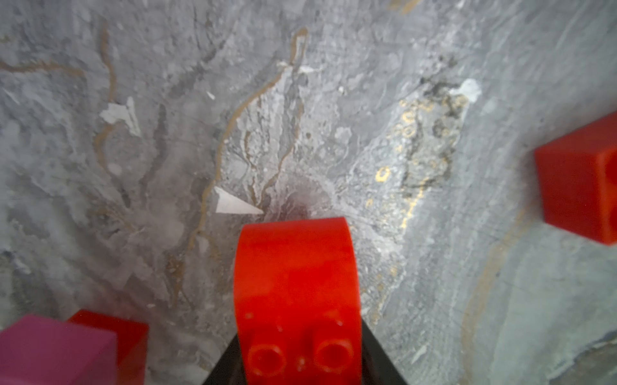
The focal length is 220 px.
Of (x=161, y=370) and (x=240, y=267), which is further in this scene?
(x=161, y=370)

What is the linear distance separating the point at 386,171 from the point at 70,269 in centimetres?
13.7

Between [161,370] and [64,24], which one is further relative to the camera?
[161,370]

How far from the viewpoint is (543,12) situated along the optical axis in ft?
0.227

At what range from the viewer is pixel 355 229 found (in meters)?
0.088

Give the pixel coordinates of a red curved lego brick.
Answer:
(297, 294)

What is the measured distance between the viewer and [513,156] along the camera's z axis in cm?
8.1

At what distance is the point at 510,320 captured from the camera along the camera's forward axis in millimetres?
100

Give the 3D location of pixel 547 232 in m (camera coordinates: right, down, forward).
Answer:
(0.101, 0.014, 0.089)

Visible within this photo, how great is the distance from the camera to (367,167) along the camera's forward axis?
8.1 centimetres

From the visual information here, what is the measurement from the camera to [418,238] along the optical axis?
8.9 cm

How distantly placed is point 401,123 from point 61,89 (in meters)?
0.119

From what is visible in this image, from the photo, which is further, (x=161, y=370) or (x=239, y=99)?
(x=161, y=370)

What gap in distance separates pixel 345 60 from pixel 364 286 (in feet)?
0.276

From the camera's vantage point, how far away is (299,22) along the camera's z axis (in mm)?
69

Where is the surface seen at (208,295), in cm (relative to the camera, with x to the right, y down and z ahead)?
(-4.2, 4.0, 9.6)

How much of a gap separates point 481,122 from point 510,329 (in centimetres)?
9.3

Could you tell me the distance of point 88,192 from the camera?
0.083 metres
